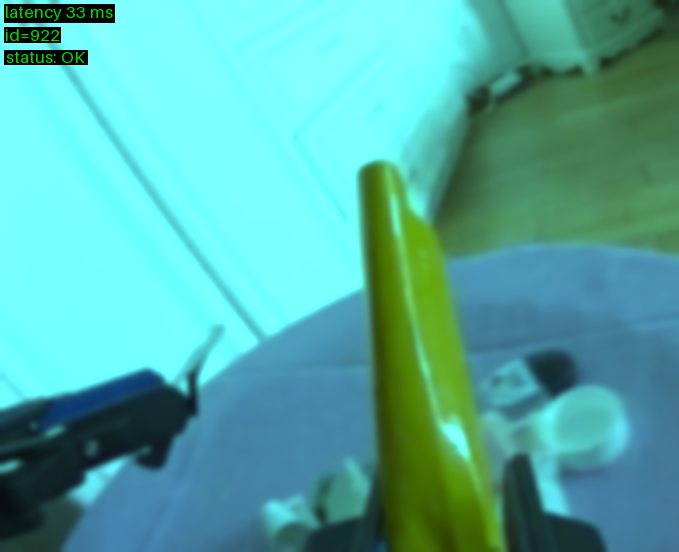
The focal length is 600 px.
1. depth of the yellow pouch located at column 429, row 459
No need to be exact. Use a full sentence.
The scene depth at the yellow pouch located at column 429, row 459 is 4 inches.
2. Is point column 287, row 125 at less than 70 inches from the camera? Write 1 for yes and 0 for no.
1
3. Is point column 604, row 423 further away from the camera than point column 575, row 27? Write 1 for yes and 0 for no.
0
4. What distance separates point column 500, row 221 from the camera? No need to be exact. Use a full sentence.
Looking through the camera, point column 500, row 221 is about 65 inches away.
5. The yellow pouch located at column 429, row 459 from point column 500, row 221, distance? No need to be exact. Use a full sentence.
As the crow flies, the yellow pouch located at column 429, row 459 to point column 500, row 221 is 63 inches.
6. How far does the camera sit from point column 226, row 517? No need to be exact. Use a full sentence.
Judging by eye, point column 226, row 517 is 13 inches from the camera.
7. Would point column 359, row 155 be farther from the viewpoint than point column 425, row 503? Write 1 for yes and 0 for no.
1
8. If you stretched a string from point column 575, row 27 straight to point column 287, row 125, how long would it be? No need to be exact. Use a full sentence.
Taking depth into account, point column 575, row 27 and point column 287, row 125 are 62 inches apart.
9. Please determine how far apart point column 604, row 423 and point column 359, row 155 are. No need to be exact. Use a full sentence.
The segment joining point column 604, row 423 and point column 359, row 155 has a length of 53 inches.
